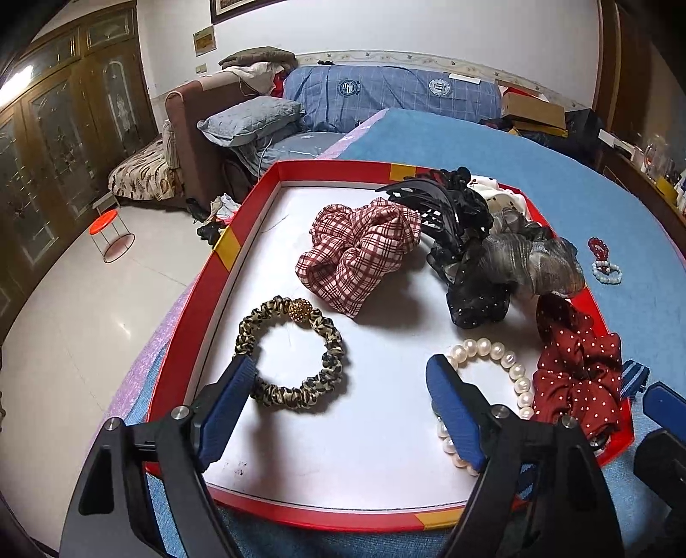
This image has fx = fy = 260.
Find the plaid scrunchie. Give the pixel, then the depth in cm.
<360, 253>, 11.9 cm
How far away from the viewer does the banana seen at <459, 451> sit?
I don't see the banana anywhere in the frame.
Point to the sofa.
<386, 95>
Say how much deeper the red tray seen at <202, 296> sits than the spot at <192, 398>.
Along the viewing axis, the red tray seen at <202, 296> lies beyond the spot at <192, 398> by 2.0 cm.
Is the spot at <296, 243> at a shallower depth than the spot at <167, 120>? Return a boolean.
true
